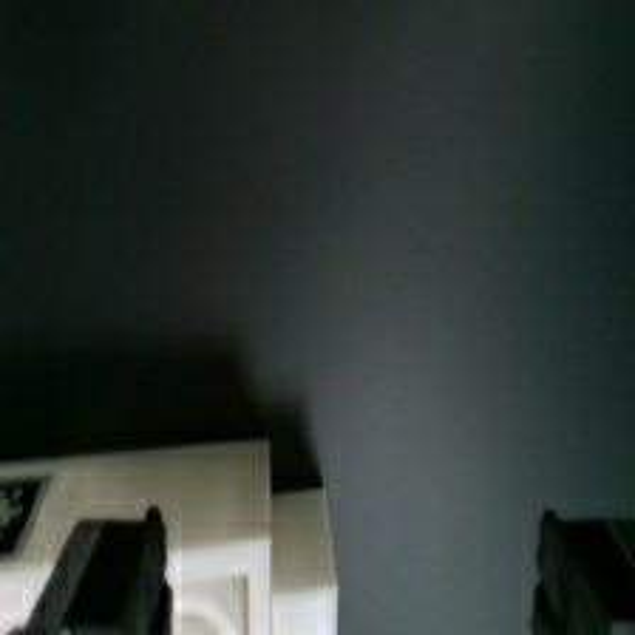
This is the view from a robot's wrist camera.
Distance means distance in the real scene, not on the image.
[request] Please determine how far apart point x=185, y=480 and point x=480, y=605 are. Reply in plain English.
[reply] Around 12.5 centimetres.
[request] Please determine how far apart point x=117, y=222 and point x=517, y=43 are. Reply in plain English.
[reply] Around 12.8 centimetres.
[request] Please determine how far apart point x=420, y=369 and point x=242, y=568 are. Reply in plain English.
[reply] Around 7.4 centimetres.
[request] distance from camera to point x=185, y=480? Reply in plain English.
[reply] Maybe 14.4 centimetres.
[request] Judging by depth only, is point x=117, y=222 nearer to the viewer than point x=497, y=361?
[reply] Yes
